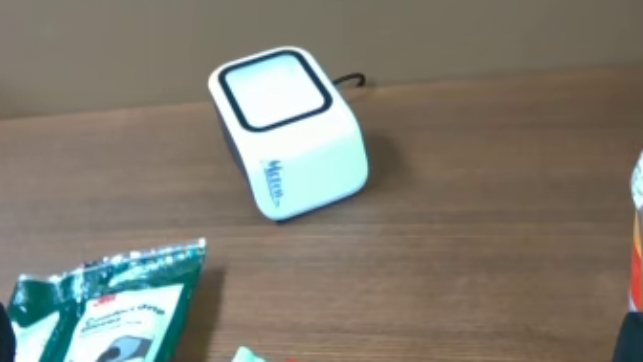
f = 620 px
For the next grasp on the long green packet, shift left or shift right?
Left.
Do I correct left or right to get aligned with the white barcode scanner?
Left.
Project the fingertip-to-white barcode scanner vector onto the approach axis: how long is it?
About 12.9 inches.
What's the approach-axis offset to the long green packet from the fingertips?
About 8.0 inches.
